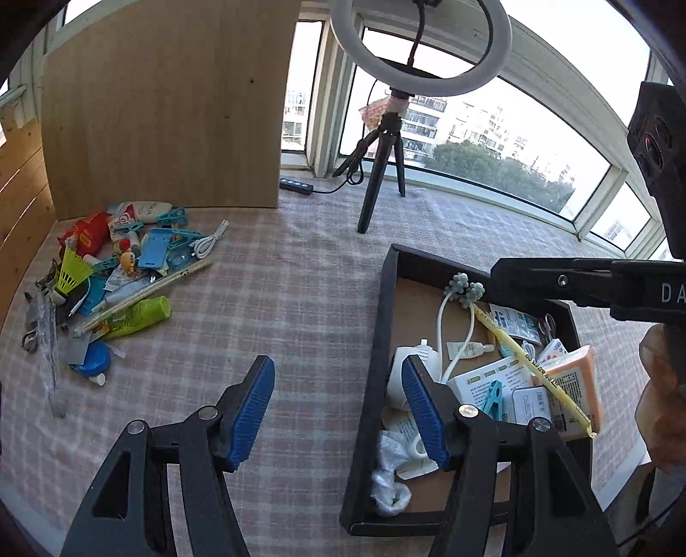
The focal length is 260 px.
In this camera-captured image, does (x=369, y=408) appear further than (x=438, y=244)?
No

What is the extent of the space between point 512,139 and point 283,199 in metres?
0.543

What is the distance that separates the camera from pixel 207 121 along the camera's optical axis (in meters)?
0.291

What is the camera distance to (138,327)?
9.52 inches

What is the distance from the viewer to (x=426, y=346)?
252 mm

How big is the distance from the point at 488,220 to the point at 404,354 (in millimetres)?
451

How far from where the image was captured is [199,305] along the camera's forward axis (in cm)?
28.6

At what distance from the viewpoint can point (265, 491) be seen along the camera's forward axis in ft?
0.605

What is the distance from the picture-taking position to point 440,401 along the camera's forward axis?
81mm

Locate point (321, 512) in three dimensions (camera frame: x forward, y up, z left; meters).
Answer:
(0.179, -0.207, 0.017)

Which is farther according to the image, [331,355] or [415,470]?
[331,355]

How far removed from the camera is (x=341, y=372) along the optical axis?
0.270m

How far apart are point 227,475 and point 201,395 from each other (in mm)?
86

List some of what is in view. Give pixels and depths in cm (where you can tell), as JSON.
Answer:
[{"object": "yellow stick", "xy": [527, 360], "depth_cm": 24.9}, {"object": "black tray", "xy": [381, 325], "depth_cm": 26.2}, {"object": "black tripod", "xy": [381, 172], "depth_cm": 36.2}, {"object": "power strip", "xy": [296, 186], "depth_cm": 43.3}, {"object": "orange packet", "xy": [574, 386]}]

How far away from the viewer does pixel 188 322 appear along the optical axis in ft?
0.886

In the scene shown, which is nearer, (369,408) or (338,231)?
(369,408)

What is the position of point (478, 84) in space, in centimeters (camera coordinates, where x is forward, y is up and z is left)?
(24.6, 28.9, -19.5)

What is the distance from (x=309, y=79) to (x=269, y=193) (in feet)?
0.772
